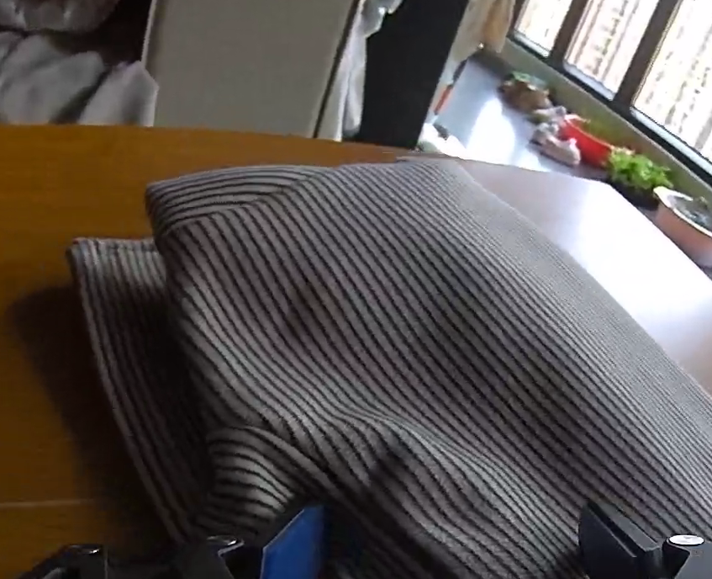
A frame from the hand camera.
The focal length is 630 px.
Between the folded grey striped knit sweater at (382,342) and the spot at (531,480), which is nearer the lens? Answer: spot at (531,480)
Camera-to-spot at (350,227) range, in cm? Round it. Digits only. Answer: 19
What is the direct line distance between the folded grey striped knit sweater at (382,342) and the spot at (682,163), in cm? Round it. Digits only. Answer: 262
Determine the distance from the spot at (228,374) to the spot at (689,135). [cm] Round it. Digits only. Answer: 286
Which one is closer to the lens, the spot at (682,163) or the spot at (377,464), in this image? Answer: spot at (377,464)
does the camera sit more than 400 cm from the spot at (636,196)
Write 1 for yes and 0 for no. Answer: 0
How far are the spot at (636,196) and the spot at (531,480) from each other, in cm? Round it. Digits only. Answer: 239
